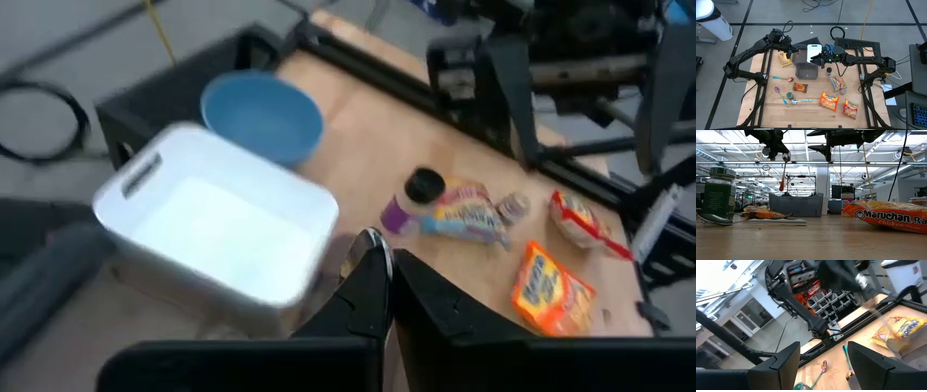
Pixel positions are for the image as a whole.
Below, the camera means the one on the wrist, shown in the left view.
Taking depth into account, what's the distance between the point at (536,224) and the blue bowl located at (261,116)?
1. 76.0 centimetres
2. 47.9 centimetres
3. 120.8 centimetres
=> 2. 47.9 centimetres
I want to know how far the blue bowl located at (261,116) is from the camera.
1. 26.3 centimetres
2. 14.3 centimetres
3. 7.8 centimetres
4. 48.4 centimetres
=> 4. 48.4 centimetres
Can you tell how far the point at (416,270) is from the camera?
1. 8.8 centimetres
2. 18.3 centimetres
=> 1. 8.8 centimetres
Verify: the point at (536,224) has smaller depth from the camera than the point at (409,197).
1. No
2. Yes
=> 1. No
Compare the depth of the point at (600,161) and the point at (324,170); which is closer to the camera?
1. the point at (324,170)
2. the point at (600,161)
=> 1. the point at (324,170)
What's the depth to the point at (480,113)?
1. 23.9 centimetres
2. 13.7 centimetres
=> 1. 23.9 centimetres
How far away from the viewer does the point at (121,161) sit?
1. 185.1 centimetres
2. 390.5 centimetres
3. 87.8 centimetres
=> 3. 87.8 centimetres
